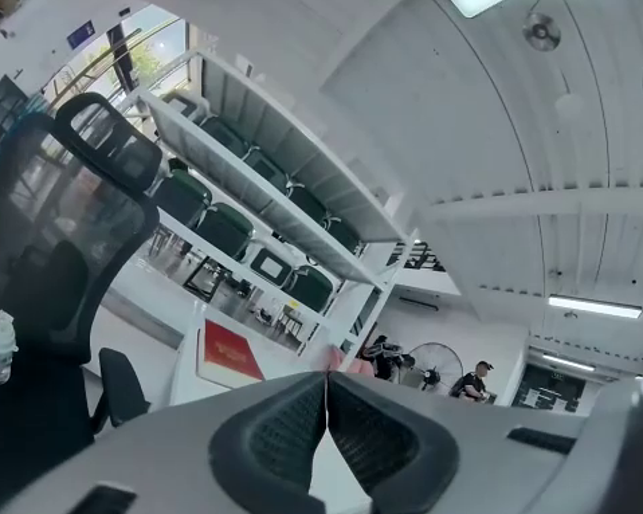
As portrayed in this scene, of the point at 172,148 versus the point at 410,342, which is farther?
the point at 410,342

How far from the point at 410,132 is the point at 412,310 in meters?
4.438

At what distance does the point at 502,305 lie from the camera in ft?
10.608

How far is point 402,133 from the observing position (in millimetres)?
1923

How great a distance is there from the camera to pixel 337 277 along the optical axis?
2.028 metres

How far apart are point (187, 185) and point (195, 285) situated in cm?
273.7

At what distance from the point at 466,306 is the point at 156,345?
222.92 inches

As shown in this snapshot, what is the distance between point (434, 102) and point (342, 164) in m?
1.162

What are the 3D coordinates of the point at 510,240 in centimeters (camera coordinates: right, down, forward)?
(247.0, -26.3, 208.3)

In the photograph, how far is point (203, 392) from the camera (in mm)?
340

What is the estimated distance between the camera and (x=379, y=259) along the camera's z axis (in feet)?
6.725

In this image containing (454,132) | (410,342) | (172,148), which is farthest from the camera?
(410,342)

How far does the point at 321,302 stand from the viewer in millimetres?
1393

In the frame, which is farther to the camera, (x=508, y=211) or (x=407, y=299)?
(x=407, y=299)

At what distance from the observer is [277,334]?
4.194 metres

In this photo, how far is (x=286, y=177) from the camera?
1.258 meters

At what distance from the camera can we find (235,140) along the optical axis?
1098mm

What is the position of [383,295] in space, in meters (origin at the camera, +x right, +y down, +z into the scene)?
(0.470, 0.293, 1.483)

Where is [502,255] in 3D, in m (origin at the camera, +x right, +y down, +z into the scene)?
(2.636, -0.071, 2.373)

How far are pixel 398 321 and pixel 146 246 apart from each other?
5.979 meters

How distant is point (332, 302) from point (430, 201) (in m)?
1.882

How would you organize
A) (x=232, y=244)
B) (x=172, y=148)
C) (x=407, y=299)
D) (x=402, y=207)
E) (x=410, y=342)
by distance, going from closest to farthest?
(x=232, y=244) → (x=172, y=148) → (x=402, y=207) → (x=410, y=342) → (x=407, y=299)

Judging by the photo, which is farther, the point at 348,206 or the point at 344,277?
the point at 344,277
